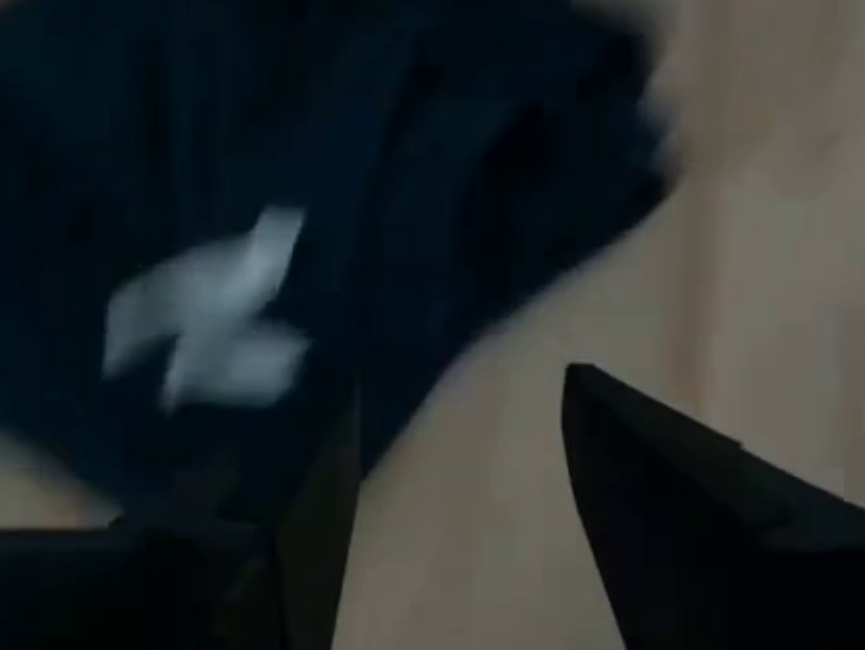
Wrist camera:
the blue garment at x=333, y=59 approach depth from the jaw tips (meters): 0.113
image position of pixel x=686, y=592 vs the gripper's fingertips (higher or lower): lower
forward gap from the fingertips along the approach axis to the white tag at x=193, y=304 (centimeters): 7.0
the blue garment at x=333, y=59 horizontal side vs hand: left
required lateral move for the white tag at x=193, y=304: left
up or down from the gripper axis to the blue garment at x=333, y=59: up
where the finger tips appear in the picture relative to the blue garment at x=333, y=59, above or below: below
